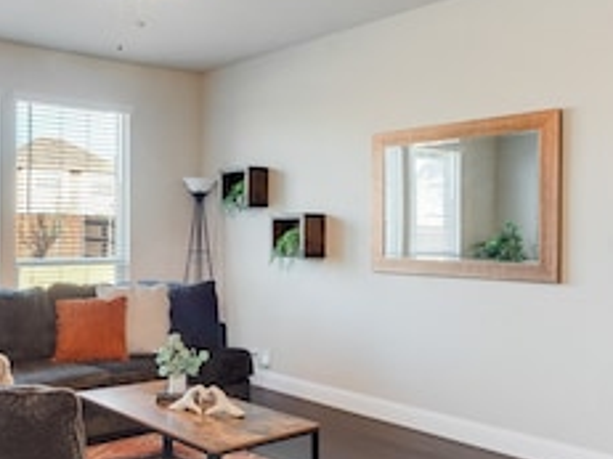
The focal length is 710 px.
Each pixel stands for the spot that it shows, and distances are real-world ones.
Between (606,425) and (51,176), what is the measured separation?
3975mm

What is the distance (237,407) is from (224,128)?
347 cm

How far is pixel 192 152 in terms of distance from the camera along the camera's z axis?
636 centimetres

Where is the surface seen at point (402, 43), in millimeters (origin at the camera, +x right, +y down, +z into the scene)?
(564, -1228, 4980)

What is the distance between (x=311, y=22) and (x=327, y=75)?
1.60 feet

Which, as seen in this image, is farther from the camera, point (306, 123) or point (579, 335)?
point (306, 123)

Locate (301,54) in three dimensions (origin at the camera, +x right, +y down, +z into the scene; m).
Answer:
(-0.10, -1.34, 5.60)

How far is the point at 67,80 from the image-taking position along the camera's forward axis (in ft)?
17.7

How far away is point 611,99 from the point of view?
4.16 m

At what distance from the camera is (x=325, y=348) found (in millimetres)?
5405

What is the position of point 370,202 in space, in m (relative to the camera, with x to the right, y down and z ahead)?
(0.38, -0.18, 5.15)

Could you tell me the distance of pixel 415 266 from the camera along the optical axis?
193 inches

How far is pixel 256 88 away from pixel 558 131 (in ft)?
8.15

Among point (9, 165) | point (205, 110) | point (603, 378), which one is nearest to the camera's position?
point (603, 378)

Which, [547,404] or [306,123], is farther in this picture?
[306,123]

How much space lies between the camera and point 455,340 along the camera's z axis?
473 cm

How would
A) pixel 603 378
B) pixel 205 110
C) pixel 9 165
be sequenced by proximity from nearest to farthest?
pixel 603 378, pixel 9 165, pixel 205 110

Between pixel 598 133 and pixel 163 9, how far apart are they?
258 cm

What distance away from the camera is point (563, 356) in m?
4.31

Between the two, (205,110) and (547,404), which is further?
(205,110)

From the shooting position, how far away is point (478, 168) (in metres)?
4.64

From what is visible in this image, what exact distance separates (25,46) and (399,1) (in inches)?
106

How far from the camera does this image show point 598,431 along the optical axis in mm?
4169
